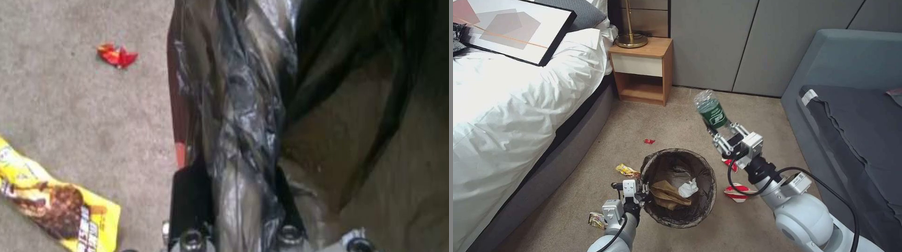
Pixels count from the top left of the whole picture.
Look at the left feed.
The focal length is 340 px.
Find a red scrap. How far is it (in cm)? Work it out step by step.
Location: (117, 55)
Edges: (97, 48), (134, 62)
Size in pixels = sqrt((134 - 97)^2 + (62 - 48)^2) = 40 px
Real size: about 7.0 cm
Distance = focal length * real size / size in pixels = 340 * 7.0 / 40 = 59.5 cm
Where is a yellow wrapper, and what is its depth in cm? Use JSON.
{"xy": [46, 203], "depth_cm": 43.6}
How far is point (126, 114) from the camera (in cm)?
56.6
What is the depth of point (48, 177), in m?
0.462
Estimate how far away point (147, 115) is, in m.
0.577
